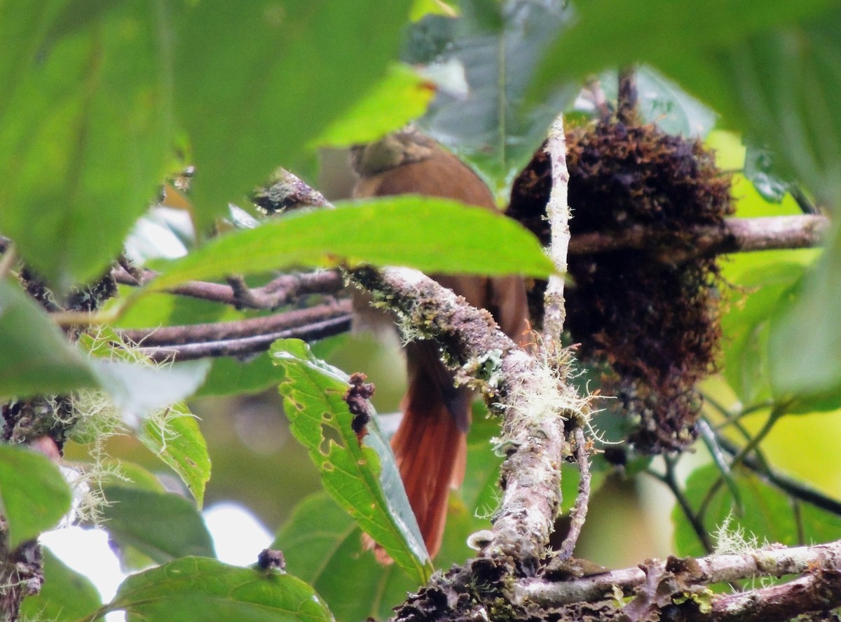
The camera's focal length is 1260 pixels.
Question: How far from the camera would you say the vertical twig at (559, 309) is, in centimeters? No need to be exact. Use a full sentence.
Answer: The camera is separated from the vertical twig at (559, 309) by 46 cm.

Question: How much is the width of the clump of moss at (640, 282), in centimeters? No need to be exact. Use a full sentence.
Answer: The clump of moss at (640, 282) is approximately 9 cm in width.

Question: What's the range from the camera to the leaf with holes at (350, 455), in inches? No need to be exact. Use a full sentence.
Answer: From the viewpoint of this photo, the leaf with holes at (350, 455) is 18 in away.

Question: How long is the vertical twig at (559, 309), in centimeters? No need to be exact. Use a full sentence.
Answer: The object referred to as the vertical twig at (559, 309) is roughly 16 cm long.

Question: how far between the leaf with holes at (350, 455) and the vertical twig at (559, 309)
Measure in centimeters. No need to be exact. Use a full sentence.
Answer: The direct distance between the leaf with holes at (350, 455) and the vertical twig at (559, 309) works out to 9 cm.

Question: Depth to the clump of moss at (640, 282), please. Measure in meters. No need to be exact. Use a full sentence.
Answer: Measured from the camera, the clump of moss at (640, 282) is 0.65 m away.

